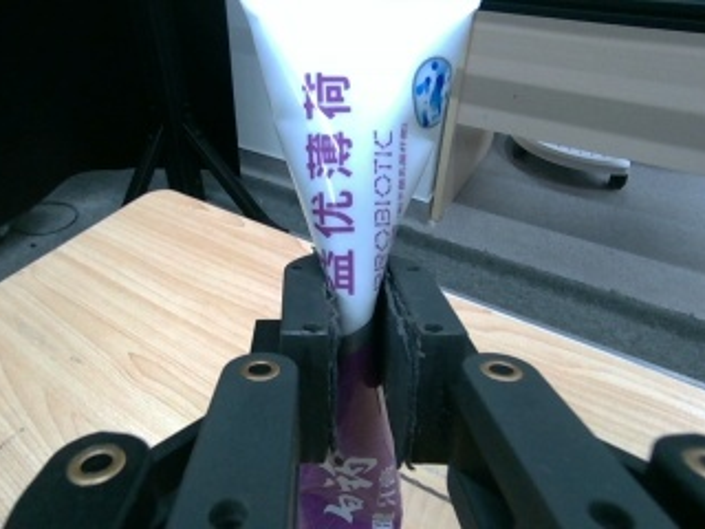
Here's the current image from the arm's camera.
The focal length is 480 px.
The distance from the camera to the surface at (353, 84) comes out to 7.5 centimetres.
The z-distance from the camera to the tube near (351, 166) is 8.0 centimetres.
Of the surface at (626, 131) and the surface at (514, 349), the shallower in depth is the surface at (514, 349).
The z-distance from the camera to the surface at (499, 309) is 122.1 centimetres.
